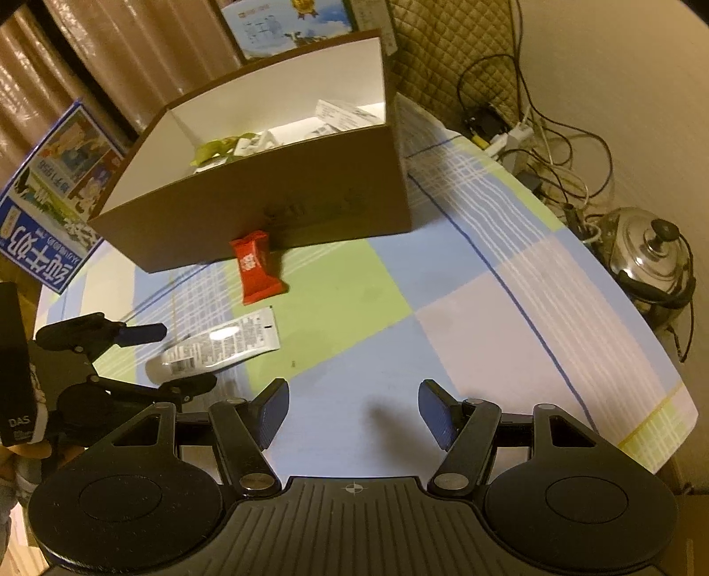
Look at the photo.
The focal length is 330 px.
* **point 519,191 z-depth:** 28.3 cm
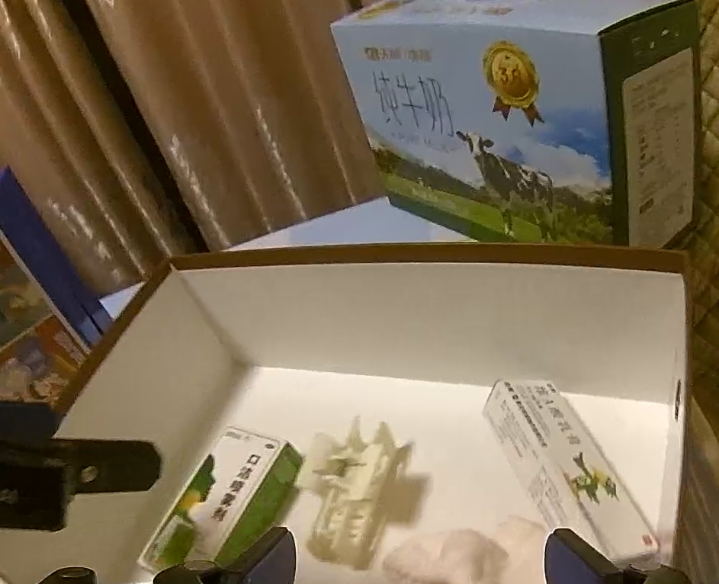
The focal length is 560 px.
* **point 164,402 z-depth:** 39.7 cm
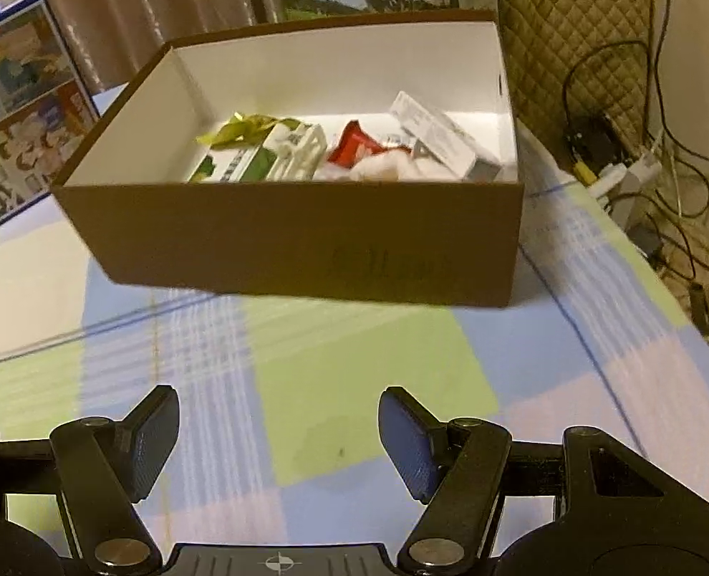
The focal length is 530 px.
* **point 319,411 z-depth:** 34.9 cm
